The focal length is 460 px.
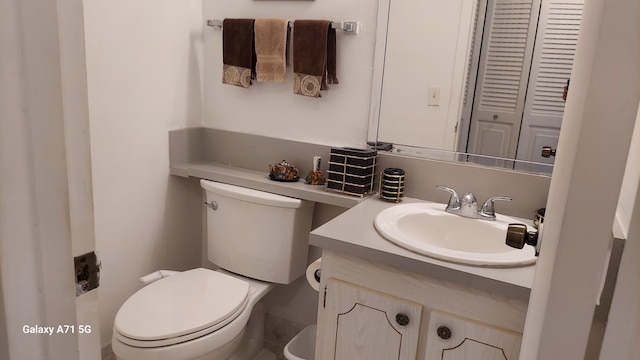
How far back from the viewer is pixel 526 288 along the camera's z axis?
1020 millimetres

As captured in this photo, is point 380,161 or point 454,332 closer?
point 454,332

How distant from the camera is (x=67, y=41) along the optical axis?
0.56m

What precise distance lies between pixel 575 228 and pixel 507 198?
1.03 m

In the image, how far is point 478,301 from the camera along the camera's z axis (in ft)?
3.64

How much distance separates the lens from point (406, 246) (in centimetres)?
118

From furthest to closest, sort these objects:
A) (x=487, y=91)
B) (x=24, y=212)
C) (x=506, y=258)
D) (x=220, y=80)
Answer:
1. (x=220, y=80)
2. (x=487, y=91)
3. (x=506, y=258)
4. (x=24, y=212)

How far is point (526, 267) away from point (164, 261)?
1.51 m

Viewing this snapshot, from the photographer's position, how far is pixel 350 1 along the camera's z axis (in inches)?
65.2

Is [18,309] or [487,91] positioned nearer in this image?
[18,309]

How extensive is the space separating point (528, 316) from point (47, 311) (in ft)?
2.50

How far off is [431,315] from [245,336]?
1.04 meters

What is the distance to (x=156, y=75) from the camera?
71.8 inches

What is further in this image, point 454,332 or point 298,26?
point 298,26

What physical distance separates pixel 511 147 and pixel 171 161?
4.42 ft

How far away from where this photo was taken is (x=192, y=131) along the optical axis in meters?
2.00

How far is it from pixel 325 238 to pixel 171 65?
1.09 meters

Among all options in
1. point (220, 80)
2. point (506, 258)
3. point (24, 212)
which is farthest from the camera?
point (220, 80)

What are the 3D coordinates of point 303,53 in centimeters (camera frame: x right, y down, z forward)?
(-6, -47, 169)

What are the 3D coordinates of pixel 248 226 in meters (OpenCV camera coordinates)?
(-0.27, 0.18, 1.75)

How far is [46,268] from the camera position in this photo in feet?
1.90

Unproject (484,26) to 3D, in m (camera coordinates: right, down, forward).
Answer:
(0.53, -0.49, 1.46)

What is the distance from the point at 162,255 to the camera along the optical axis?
2008mm
